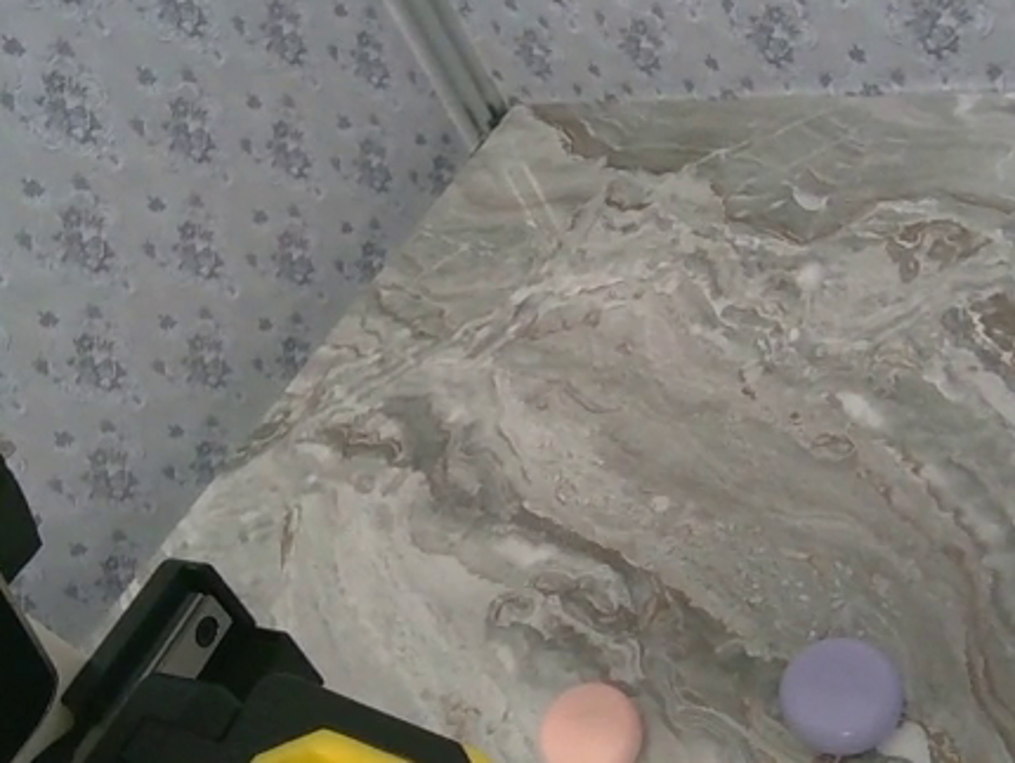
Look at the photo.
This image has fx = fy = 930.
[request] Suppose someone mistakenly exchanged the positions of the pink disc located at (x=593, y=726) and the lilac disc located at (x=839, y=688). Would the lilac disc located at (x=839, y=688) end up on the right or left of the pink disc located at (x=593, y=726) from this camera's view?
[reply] left
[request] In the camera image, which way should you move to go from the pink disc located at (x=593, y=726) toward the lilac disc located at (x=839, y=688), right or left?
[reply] right
